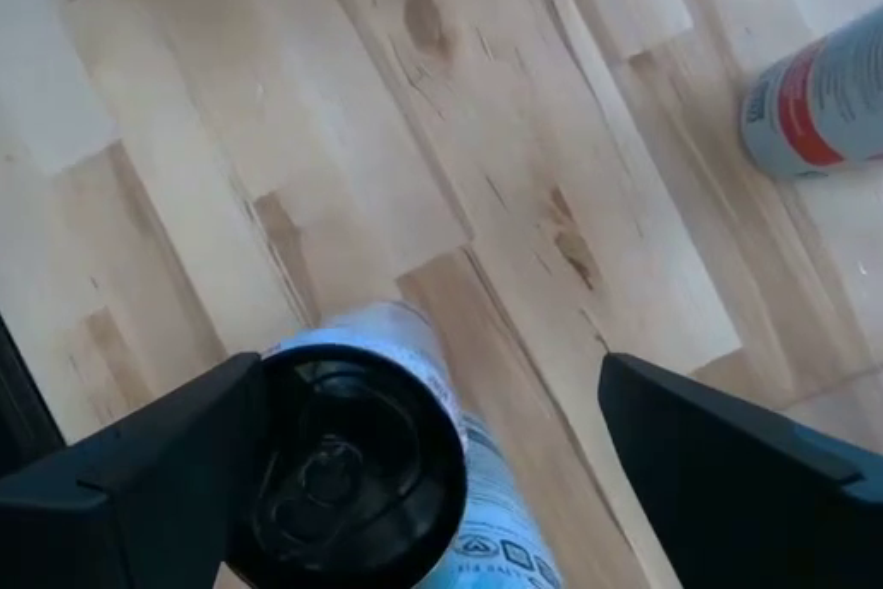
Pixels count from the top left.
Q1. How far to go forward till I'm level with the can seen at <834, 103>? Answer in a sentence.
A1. Ignoring sideways offset, the can seen at <834, 103> is ahead of the fingertips along the gripper's pointing direction by 11.1 cm.

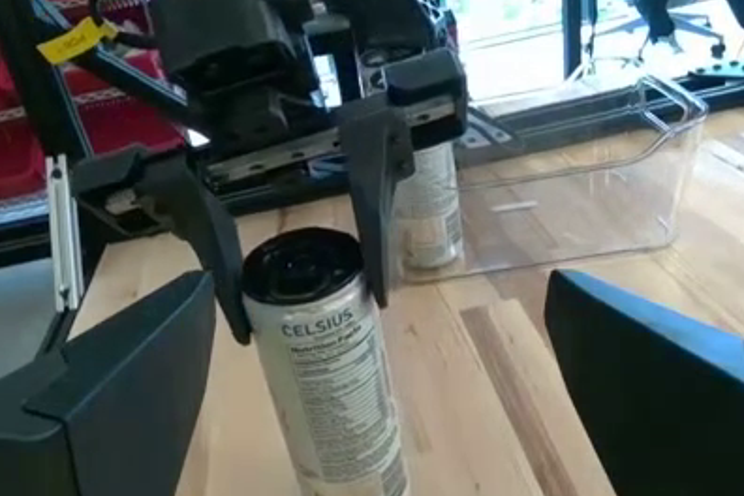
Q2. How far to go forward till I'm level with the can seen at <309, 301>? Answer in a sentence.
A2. Ignoring sideways offset, the can seen at <309, 301> is ahead of the fingertips along the gripper's pointing direction by 11.0 cm.

